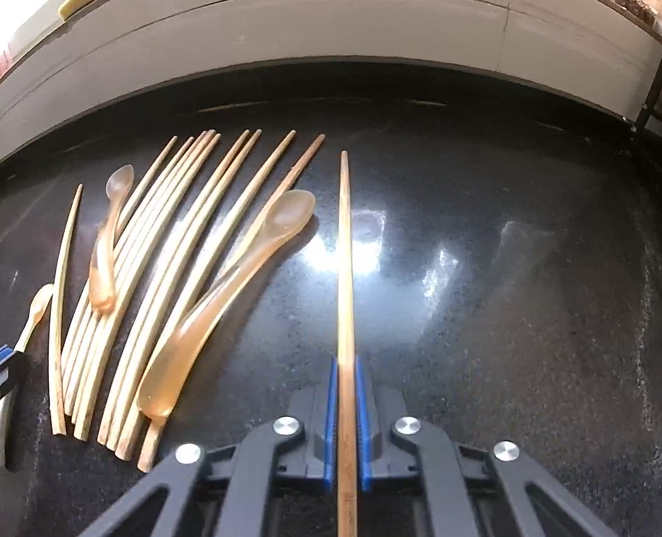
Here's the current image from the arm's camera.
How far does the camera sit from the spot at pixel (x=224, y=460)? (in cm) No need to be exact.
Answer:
7 cm.
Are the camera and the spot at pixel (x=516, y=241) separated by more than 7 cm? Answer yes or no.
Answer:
Yes.
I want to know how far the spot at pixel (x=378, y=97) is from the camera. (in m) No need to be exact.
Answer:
0.27 m.
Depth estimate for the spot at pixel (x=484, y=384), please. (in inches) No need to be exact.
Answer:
5 in.
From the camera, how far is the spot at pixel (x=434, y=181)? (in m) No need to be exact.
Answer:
0.19 m.
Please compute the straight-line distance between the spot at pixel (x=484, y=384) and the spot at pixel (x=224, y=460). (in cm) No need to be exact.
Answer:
11 cm.
